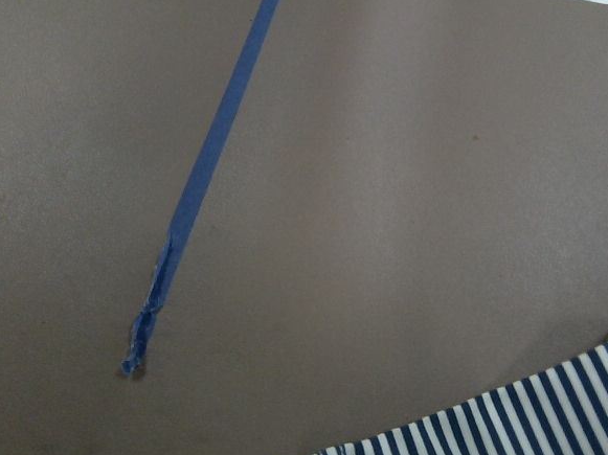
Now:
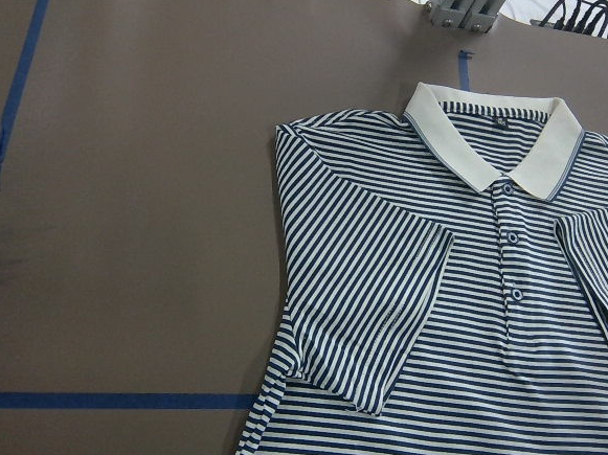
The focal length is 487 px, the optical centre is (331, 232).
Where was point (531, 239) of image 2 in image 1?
out of view
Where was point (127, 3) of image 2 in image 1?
[394, 23]
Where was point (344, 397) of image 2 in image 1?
out of view
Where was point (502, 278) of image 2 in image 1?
out of view
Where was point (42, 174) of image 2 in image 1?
[229, 315]
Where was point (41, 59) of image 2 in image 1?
[255, 102]
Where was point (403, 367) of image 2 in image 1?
out of view
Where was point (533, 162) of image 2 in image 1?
out of view
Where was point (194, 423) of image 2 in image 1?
out of view
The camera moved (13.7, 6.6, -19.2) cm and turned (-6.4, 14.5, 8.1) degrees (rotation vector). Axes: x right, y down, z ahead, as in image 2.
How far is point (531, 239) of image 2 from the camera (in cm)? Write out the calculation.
Match in image 1: out of view, so can't triangulate
Estimated depth: about 43.7 cm
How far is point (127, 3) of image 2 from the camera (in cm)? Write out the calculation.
Match in image 1: (394, 23)
Lens distortion: small
Corrected for the turn = (394, 23) rotated by (6.4, -14.5, -8.1) degrees = (234, -45)
Shift in x = 234 - 127 = 107 px
Pixels from centre = 234 - 331 = -97 px
Depth = (focal length * move right - pixels from centre * move ahead) / shift = (487 * 13.7 - (-97) * (-19.2)) / 107 = (6671.9 - 1862.4) / 107 = 4809.5 / 107 = 44.9 cm
